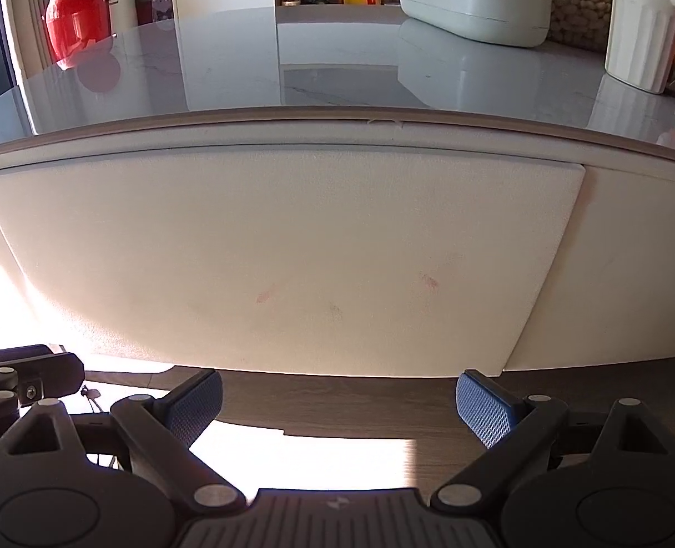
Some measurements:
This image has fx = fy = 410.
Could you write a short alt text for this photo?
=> An open black gripper faces a pale panel with a few reddish marks, below a glossy surface with several objects on it.
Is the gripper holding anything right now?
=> No, its jaws are open and there is nothing between them.
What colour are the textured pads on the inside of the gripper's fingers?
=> Blue
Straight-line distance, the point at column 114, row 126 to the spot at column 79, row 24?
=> roughly 53.1 inches
